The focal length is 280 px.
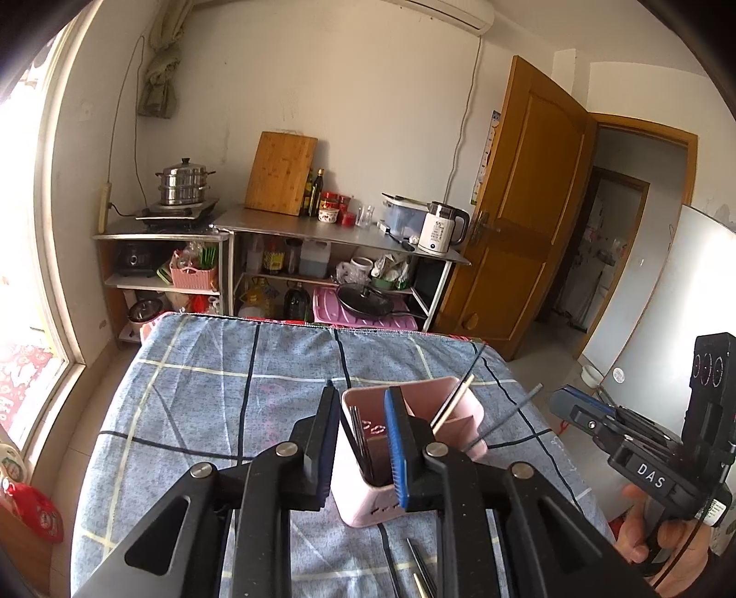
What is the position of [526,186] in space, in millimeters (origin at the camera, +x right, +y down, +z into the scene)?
(880, -737, 1227)

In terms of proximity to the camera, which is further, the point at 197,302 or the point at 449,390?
the point at 197,302

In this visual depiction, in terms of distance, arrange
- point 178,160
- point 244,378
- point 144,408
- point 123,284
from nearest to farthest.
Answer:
1. point 144,408
2. point 244,378
3. point 123,284
4. point 178,160

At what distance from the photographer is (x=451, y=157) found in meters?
1.43

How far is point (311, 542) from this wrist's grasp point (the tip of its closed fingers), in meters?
0.23

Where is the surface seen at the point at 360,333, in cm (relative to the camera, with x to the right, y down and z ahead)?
(-0.8, 2.4, 59.8)

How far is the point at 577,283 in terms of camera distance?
2843 millimetres

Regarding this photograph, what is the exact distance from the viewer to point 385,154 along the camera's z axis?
4.522ft

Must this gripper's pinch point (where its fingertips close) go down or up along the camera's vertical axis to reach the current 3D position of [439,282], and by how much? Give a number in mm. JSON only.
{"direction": "up", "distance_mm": 232}

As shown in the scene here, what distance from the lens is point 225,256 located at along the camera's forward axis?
1078 millimetres

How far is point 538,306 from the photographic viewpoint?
1729mm

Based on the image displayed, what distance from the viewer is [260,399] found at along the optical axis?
1.274 ft

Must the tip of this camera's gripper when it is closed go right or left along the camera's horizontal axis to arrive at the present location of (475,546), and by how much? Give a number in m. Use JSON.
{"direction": "right", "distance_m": 0.024}

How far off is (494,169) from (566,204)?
627 millimetres

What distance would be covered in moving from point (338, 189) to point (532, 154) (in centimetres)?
110.9

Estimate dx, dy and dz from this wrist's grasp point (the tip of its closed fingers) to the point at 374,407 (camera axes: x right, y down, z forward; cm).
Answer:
(1.0, 5.3, 15.0)

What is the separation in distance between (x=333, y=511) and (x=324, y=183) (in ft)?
4.95

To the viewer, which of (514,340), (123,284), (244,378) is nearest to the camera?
(244,378)

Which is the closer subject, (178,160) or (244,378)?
(244,378)

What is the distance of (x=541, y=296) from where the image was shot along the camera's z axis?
168.5 centimetres

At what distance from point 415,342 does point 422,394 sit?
0.31 metres

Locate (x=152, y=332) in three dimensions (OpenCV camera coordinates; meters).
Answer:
(-0.413, 0.020, 0.439)

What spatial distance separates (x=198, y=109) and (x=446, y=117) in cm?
140.6

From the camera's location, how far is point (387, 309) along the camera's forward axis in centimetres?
144.6

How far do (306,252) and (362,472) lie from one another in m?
1.38

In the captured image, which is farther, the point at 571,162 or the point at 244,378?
the point at 571,162

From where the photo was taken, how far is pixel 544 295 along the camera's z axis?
5.564 ft
